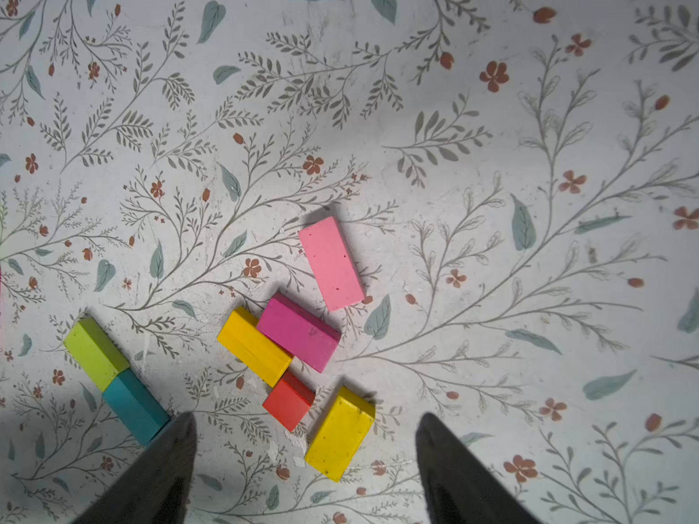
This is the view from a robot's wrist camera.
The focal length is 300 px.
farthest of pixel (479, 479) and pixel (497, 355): Pixel (497, 355).
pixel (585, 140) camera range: 21cm.
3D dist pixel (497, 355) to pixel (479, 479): 17cm.
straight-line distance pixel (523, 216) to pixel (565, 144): 5cm.
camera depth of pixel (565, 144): 21cm.
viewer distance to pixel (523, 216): 22cm.
